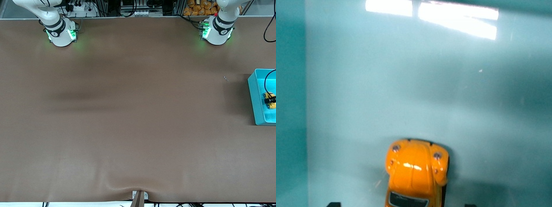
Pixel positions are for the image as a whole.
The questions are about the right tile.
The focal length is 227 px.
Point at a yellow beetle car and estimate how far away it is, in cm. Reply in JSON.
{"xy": [414, 203], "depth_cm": 15.8}
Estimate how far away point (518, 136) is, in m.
0.159
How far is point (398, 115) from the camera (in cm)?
17.9
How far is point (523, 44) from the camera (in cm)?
14.2
